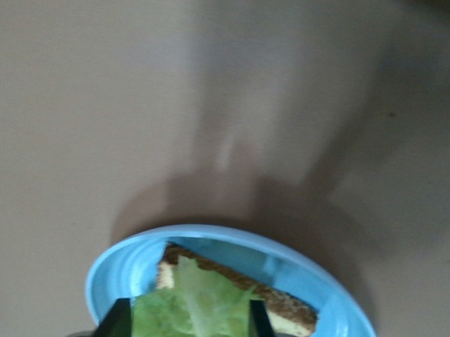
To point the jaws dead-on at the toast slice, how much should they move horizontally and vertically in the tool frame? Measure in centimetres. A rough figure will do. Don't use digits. right by six centimetres, then down by two centimetres
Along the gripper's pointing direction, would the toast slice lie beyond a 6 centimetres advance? no
